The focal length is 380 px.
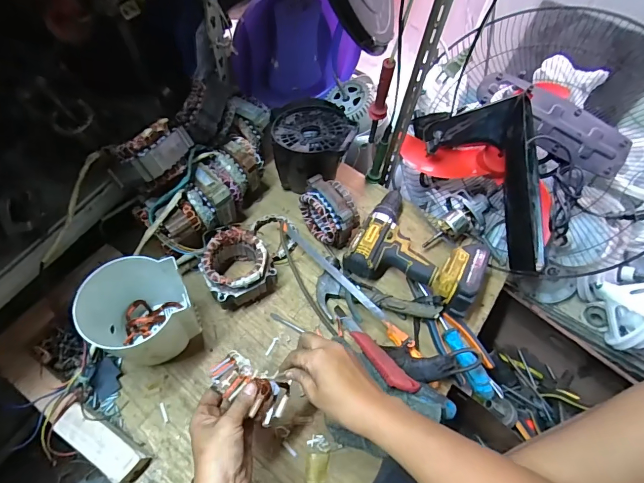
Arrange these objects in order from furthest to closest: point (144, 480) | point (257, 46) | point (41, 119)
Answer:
point (257, 46) > point (41, 119) > point (144, 480)

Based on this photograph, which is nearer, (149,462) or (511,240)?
(149,462)

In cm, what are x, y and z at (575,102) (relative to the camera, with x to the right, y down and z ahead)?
(47.1, -25.8, 71.4)

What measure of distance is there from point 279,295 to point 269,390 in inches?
8.83

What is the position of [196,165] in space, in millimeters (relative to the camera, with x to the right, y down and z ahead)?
(-209, -127, 641)

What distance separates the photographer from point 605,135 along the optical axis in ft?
2.206

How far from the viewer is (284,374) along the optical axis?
450 millimetres

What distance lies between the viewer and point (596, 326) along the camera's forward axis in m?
0.797

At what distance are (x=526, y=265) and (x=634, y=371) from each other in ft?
1.332

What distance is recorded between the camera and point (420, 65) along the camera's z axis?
57.3 cm

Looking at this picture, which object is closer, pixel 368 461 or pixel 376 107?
pixel 368 461

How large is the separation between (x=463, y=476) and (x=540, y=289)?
617 millimetres

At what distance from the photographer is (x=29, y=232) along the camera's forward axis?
53.3 centimetres

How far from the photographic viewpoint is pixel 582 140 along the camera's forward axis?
0.678 m

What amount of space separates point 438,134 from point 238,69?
0.404 m

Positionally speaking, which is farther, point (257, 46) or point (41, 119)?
point (257, 46)

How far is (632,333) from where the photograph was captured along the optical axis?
0.728 metres

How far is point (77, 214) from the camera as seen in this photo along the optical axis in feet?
1.996

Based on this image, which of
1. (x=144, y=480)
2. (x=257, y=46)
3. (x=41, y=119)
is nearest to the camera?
(x=144, y=480)

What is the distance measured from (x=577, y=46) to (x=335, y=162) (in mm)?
515

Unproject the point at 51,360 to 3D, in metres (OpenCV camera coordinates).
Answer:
(-0.396, 0.174, 0.563)

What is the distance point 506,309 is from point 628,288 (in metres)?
0.223

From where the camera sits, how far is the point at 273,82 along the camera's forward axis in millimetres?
811
